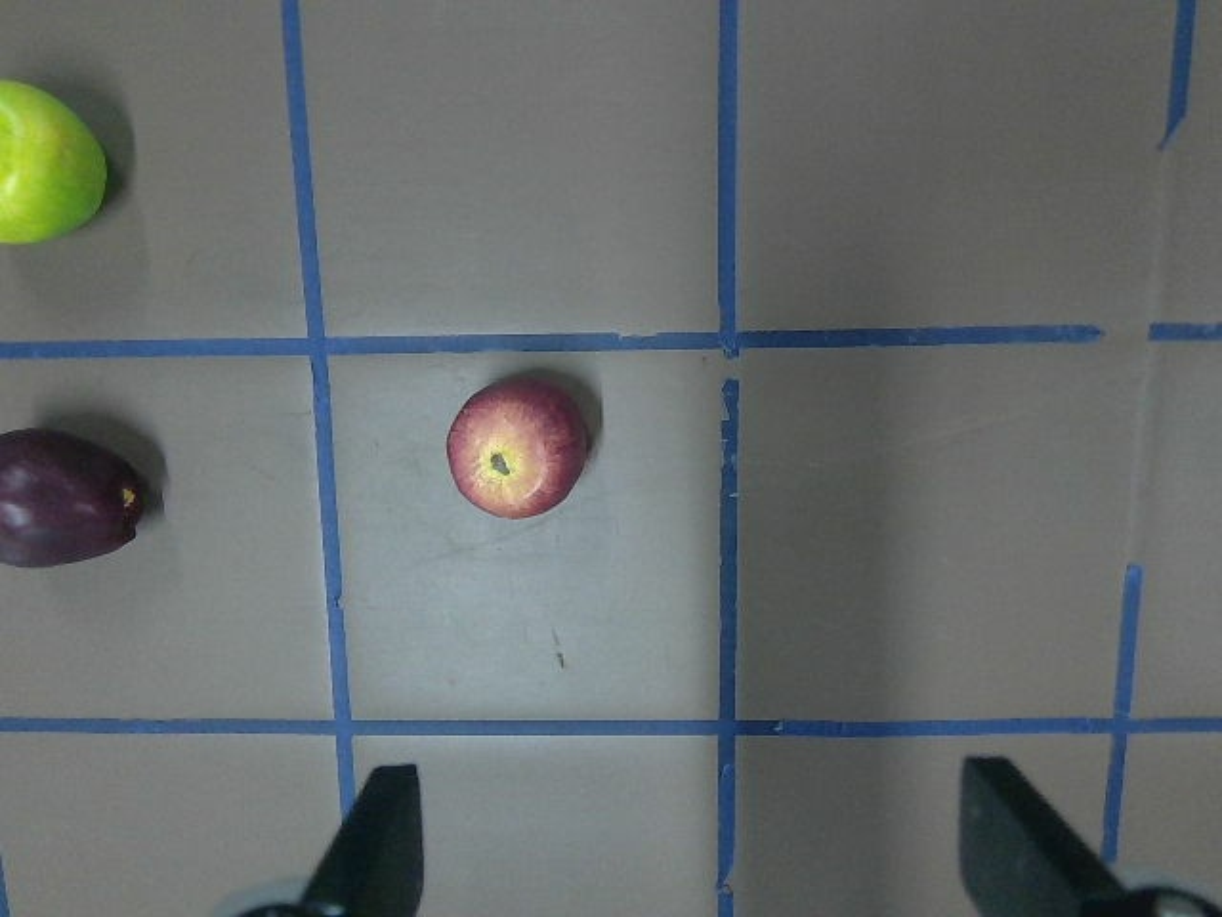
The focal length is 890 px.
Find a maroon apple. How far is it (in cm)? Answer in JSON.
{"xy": [518, 449], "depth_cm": 46.1}
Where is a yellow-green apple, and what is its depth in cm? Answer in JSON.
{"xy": [42, 163], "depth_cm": 44.6}
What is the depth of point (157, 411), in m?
0.528
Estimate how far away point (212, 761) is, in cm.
56.6
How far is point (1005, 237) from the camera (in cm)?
49.3
